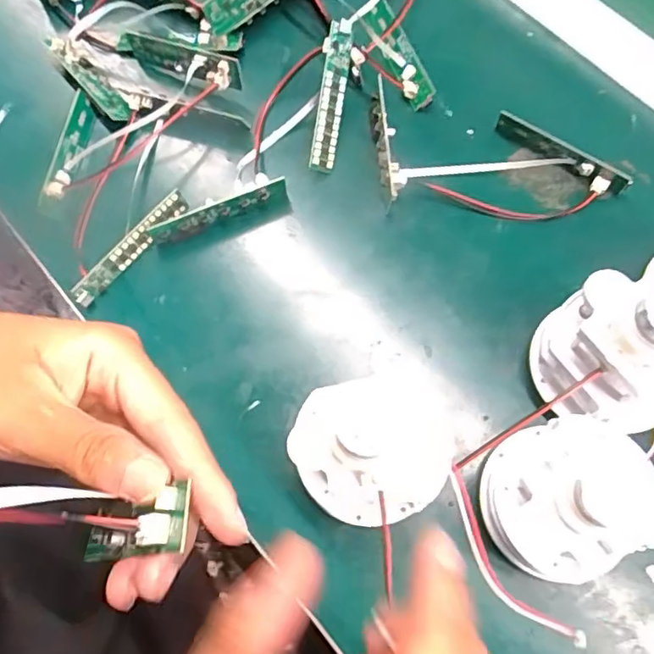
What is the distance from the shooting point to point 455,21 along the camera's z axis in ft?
1.35

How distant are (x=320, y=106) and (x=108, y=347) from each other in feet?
0.67

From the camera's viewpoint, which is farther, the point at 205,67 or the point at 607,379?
the point at 205,67

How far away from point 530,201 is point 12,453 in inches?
11.51

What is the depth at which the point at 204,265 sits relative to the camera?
350 mm

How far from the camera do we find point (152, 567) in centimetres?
18.6

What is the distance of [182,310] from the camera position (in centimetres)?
34.1

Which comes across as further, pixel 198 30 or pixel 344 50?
pixel 198 30

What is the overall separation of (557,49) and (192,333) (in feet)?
0.94

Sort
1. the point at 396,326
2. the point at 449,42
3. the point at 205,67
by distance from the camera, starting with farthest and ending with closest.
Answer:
the point at 449,42 → the point at 205,67 → the point at 396,326

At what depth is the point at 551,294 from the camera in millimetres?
319

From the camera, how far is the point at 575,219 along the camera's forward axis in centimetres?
33.6

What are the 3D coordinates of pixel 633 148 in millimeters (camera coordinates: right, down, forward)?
(187, -109, 356)

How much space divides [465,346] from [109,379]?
0.19 m

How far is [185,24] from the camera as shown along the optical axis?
39.7cm

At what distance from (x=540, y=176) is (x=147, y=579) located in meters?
0.30

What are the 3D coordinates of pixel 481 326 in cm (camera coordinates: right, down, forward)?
(8.5, 0.0, 32.2)

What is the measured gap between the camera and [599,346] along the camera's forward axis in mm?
252

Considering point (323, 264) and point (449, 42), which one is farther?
point (449, 42)

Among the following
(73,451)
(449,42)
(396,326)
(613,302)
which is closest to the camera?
(73,451)

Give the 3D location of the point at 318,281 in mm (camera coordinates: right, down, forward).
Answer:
(-5, -26, 337)

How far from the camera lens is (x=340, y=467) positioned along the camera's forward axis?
24.2 cm

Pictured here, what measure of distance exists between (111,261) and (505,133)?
24.5 centimetres
